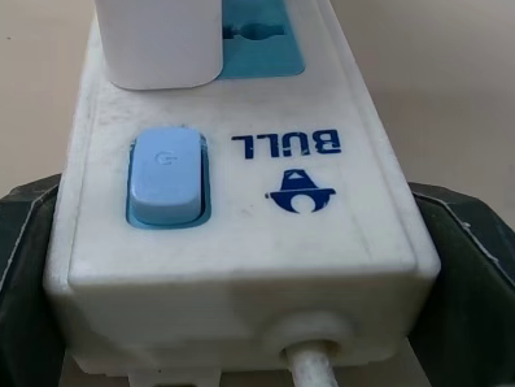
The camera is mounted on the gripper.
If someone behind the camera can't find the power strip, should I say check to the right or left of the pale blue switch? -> right
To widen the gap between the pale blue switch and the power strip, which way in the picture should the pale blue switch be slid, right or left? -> left
